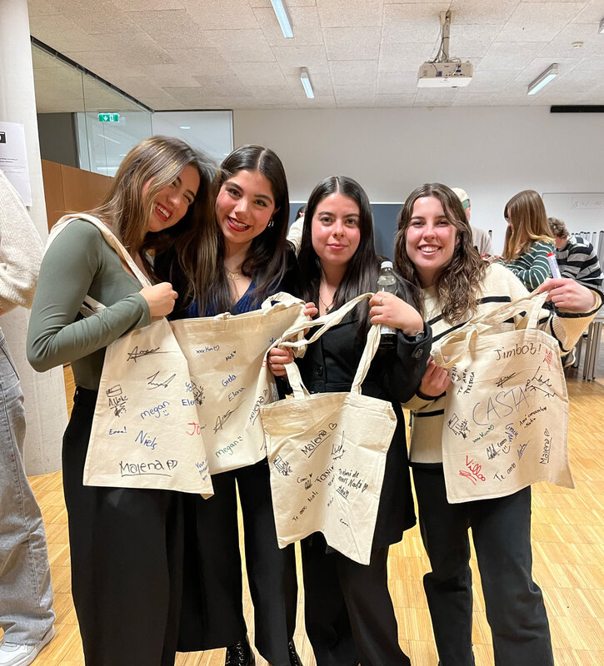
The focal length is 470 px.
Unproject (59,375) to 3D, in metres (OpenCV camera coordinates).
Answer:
(-1.45, 0.26, 2.81)

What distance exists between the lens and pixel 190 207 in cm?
125

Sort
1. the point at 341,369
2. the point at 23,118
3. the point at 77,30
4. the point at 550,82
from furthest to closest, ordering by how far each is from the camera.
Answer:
1. the point at 550,82
2. the point at 77,30
3. the point at 23,118
4. the point at 341,369

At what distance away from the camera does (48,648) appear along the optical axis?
1560mm

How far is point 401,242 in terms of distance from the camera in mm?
1338

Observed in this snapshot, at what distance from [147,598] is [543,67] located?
634 centimetres

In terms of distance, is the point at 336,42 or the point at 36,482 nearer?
the point at 36,482

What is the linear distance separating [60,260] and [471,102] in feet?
23.7

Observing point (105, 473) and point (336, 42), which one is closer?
point (105, 473)

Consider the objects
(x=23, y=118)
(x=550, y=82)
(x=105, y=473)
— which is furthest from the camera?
(x=550, y=82)

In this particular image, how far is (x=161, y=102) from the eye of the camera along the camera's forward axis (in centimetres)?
679

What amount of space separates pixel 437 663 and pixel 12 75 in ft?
10.9

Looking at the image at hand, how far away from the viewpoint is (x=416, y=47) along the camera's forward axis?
4746 millimetres

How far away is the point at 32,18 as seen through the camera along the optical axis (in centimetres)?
418

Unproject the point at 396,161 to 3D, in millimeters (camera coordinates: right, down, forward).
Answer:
(1439, -2618, 7191)

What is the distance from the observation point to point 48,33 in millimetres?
4484

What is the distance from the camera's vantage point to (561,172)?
7.06 metres

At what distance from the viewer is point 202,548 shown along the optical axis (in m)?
1.28

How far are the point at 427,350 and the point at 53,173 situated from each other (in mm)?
4801

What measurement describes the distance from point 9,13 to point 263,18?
2.26 metres

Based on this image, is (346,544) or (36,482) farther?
(36,482)

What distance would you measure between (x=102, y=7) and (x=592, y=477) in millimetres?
5068

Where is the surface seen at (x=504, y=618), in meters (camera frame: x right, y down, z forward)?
(0.48, 0.67, 1.11)
